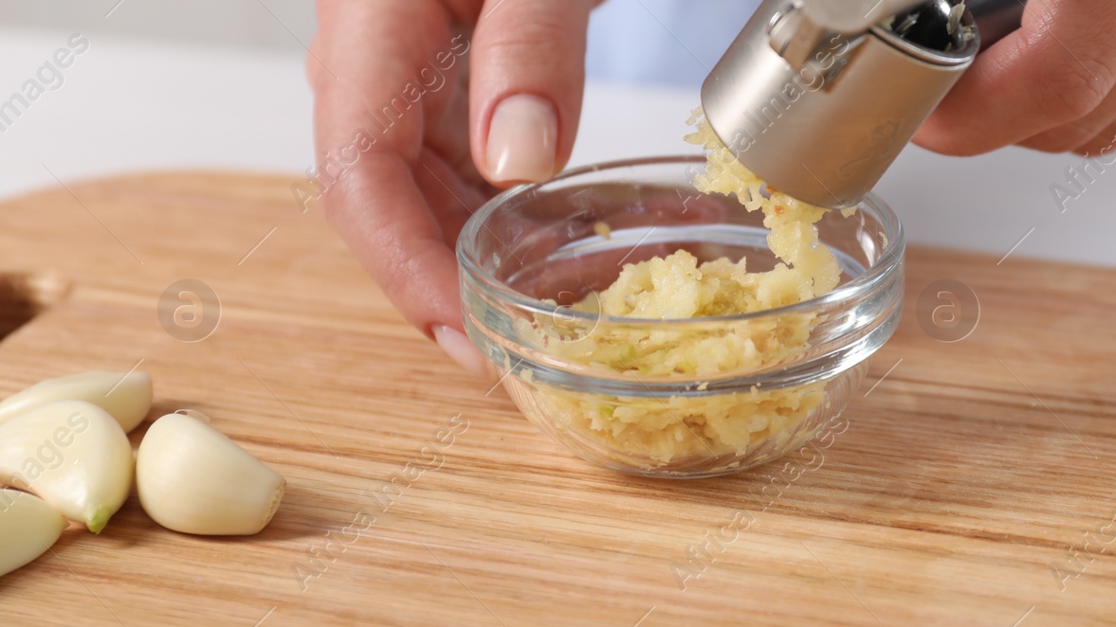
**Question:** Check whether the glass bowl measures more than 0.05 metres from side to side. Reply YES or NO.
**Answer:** YES

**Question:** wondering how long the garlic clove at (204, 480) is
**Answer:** The real-world length of the garlic clove at (204, 480) comes to approximately 0.030 metres.

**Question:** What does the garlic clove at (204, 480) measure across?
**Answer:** Width-wise, the garlic clove at (204, 480) comes in at 0.021 metres.

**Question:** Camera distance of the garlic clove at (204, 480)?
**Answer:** The garlic clove at (204, 480) is at a depth of 0.365 metres.

